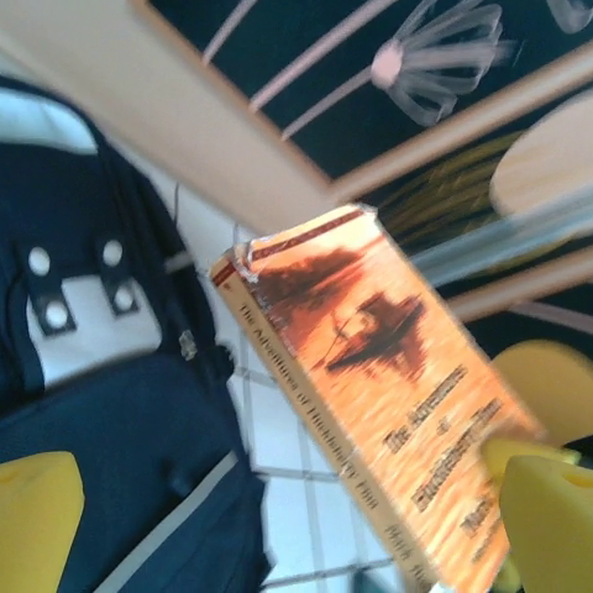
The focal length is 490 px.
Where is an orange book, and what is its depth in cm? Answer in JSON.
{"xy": [384, 377], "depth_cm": 22.4}
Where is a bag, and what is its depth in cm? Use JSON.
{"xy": [53, 320], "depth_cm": 28.8}
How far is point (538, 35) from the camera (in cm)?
47.4
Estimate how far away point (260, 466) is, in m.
0.49
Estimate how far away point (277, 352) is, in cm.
20.4
